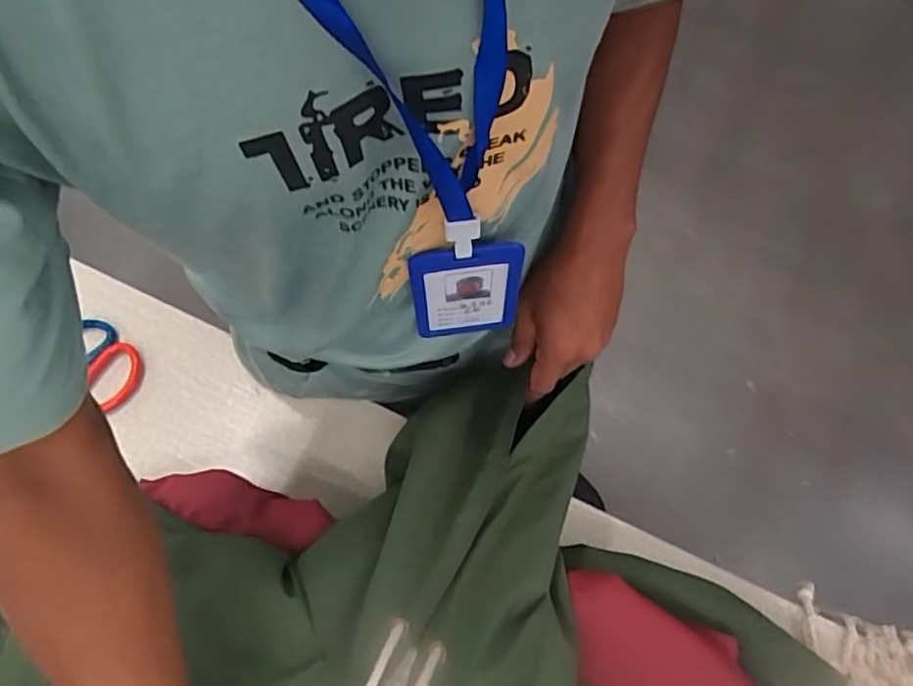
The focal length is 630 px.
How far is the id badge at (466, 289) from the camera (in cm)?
40.8
